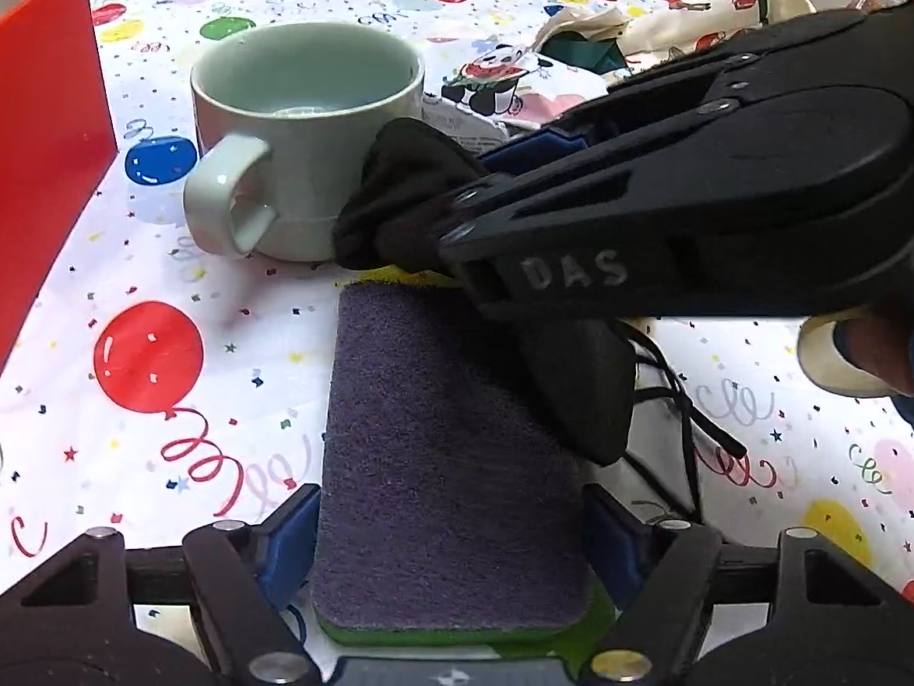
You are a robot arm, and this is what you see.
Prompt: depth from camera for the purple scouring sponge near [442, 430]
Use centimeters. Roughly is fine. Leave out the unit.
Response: 15

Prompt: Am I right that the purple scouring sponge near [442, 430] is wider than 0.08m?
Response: No

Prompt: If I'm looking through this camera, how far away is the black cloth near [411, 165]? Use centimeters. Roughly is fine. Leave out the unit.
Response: 16

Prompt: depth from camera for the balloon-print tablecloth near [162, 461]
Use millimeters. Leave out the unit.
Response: 167

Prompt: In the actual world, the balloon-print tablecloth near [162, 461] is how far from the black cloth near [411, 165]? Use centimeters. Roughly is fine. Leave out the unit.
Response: 12

